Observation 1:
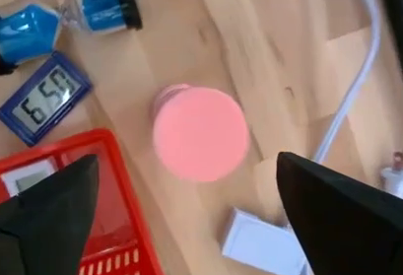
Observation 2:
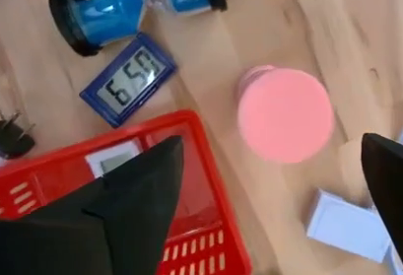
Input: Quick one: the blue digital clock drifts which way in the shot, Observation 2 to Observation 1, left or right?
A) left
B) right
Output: A) left
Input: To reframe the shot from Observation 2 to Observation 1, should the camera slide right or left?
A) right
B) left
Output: A) right
